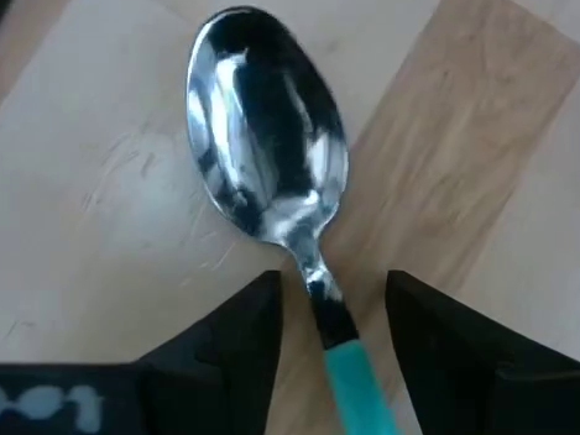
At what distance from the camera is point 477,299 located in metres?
0.097

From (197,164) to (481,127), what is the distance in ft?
0.227

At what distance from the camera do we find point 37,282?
3.74 inches

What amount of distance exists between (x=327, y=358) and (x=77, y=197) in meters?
0.069

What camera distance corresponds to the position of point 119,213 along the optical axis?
0.096 m

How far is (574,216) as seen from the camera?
0.321 ft

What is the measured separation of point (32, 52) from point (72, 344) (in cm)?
7.0

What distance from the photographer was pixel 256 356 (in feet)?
0.240

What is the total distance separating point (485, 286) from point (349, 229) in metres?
0.037

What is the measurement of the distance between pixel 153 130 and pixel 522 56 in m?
0.093

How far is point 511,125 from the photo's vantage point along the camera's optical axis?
9.8cm

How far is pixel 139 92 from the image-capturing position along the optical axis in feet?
0.316

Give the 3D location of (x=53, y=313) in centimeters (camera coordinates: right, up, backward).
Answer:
(-5.6, -2.3, -9.5)

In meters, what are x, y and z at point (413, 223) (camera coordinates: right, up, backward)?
(0.030, -0.001, -0.095)

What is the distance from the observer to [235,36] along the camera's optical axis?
3.44 inches

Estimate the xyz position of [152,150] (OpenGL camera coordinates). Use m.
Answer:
(-0.033, 0.016, -0.096)

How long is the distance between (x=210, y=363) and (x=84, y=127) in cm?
6.8

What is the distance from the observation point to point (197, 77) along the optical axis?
8.8 cm
